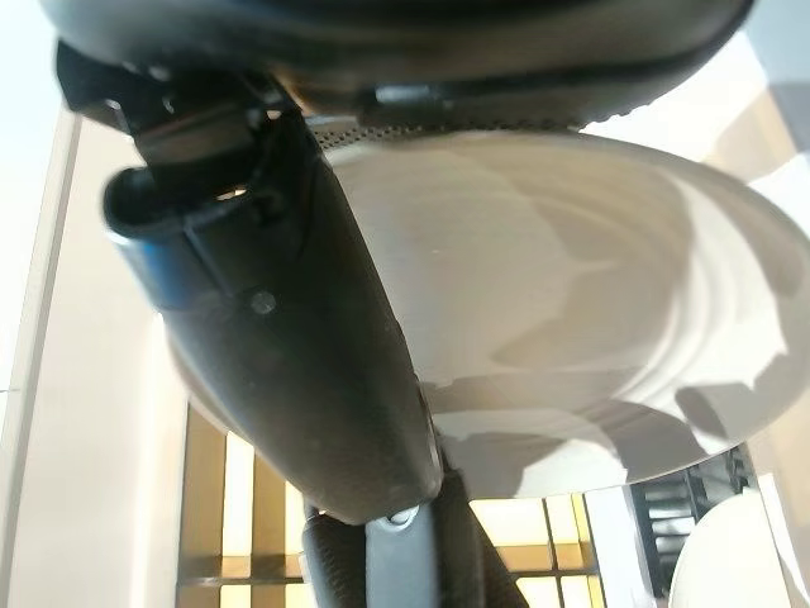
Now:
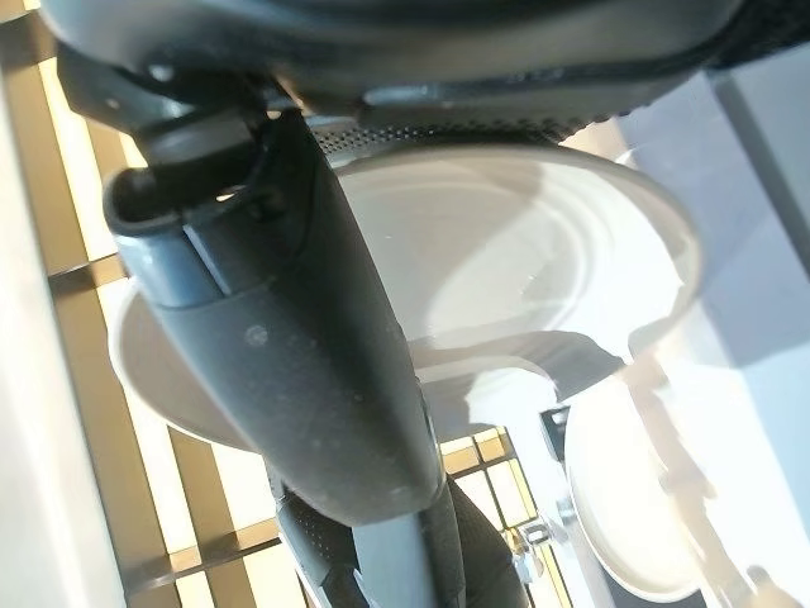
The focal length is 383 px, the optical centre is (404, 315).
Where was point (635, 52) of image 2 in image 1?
on the gripper
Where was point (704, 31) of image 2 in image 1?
on the gripper
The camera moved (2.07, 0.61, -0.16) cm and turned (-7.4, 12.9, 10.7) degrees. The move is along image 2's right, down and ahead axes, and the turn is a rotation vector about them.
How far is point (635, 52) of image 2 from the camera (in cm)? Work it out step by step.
Same point in image 1: it moves with the camera, so can't triangulate
Estimated depth ~ 5.2 cm
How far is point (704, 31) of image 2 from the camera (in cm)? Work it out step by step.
Same point in image 1: it moves with the camera, so can't triangulate
Estimated depth ~ 4.9 cm
